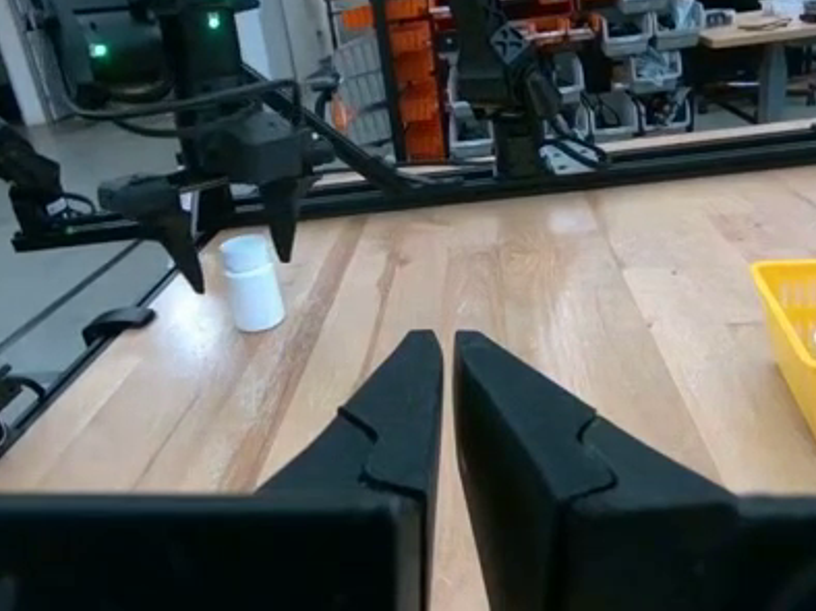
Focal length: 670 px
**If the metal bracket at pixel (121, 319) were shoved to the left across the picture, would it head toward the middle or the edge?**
The edge.

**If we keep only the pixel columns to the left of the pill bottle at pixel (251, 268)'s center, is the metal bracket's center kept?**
Yes.

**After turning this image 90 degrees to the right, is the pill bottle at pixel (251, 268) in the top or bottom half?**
Top.

